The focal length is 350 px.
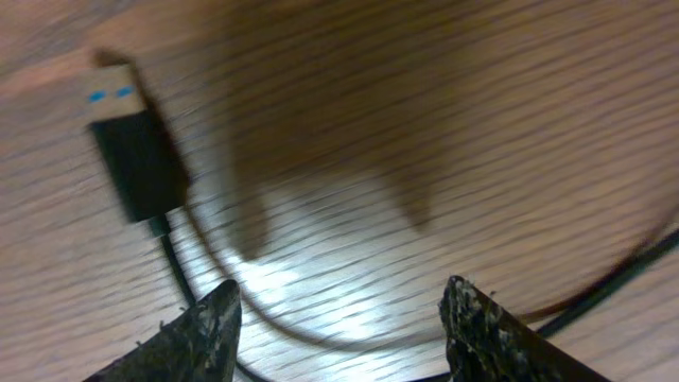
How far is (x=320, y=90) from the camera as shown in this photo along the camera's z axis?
3.90 inches

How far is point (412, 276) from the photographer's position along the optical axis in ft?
0.394

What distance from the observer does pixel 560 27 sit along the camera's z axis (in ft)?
0.325

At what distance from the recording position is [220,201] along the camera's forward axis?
106 mm

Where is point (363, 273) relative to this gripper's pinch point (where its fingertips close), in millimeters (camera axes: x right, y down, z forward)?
(9, -6, 23)

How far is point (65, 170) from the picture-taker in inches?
3.93

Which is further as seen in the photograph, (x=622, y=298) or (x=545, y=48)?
(x=622, y=298)

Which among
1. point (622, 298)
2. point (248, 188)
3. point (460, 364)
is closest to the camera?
point (460, 364)

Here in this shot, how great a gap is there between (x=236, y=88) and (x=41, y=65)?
0.051 m

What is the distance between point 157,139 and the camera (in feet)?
0.324

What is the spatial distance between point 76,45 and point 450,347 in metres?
0.127

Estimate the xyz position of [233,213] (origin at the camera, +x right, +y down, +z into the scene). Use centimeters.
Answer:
(-3.2, 0.8, 10.8)

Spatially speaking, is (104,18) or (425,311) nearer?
(104,18)

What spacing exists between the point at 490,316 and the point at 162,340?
6.4 centimetres

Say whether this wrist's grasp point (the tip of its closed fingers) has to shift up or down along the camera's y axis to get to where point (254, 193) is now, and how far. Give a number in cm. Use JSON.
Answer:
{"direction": "up", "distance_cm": 3.4}

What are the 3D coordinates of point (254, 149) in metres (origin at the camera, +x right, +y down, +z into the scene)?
(-0.024, -0.012, 0.103)

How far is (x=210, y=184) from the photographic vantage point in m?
0.105

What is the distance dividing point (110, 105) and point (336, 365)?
4.52 inches

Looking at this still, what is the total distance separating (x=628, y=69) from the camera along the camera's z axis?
0.104 metres

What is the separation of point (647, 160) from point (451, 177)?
6.8cm

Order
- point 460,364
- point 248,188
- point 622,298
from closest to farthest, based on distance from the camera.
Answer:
point 460,364 < point 248,188 < point 622,298

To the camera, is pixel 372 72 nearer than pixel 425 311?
Yes

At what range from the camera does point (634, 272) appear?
12.5 cm

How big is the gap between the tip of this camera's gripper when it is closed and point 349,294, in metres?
0.026

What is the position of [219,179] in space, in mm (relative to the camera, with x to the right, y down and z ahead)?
(-36, -3, 104)

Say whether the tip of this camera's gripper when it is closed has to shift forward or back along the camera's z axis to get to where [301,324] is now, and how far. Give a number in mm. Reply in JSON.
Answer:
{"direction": "forward", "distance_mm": 27}

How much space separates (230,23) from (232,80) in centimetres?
1.5
